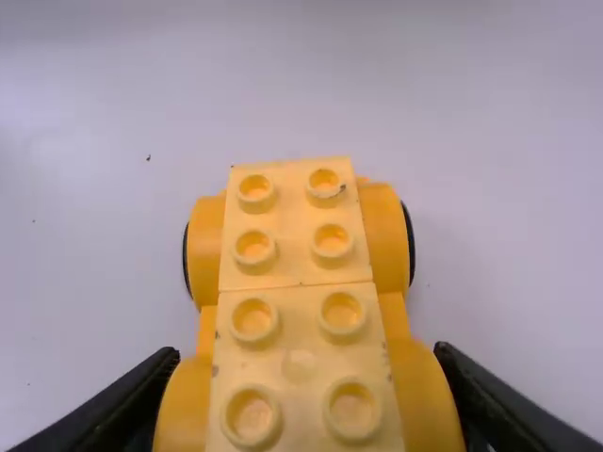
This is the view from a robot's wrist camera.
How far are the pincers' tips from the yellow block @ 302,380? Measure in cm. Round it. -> 3
